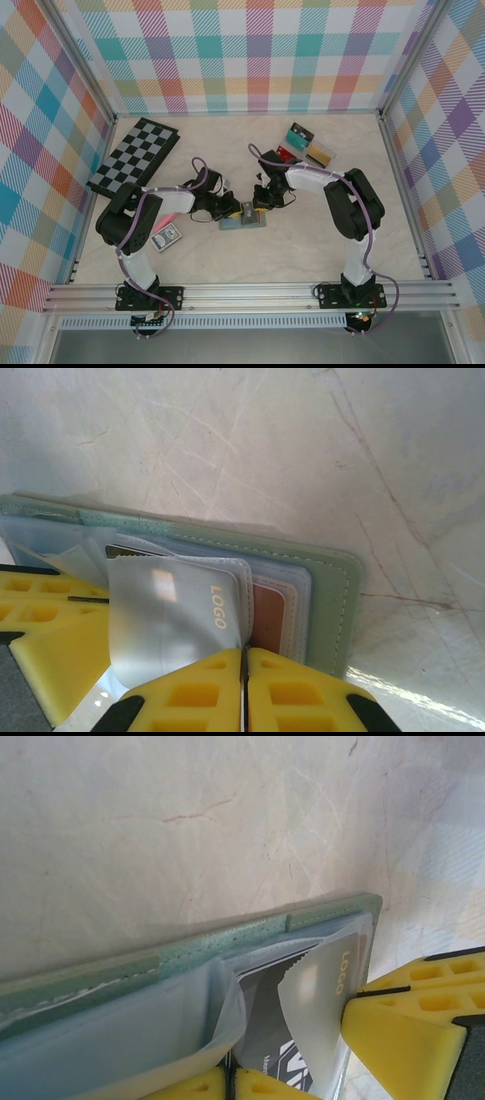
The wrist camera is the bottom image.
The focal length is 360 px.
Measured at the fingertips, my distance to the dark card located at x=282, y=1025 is 2.4 centimeters.
